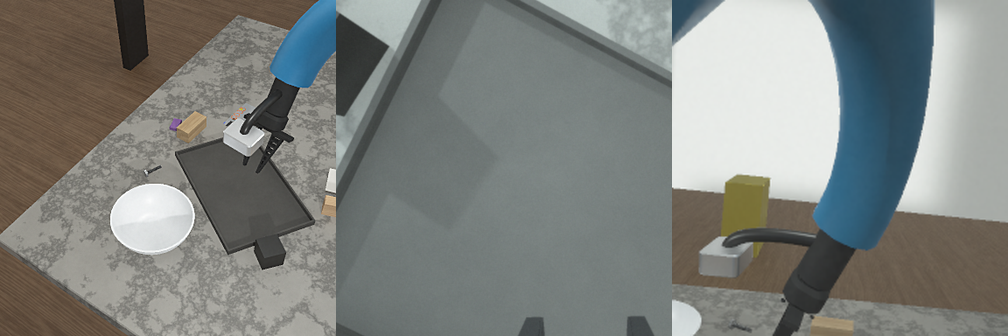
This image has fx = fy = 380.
Estimate how far from the lens the tray at (592,216) is. A rough figure will do.

Around 16 cm.

I want to know how far the spot at pixel (356,84) is from the camera. A rough figure will do.

About 17 cm from the camera.

distance camera the spot at pixel (427,182)
A rough figure will do.

17 cm.

Depth of the spot at pixel (418,257) from the viewer? A rough figure will do.

Looks like 17 cm.

The spot at pixel (457,166) — depth? A rough figure will do.

17 cm.

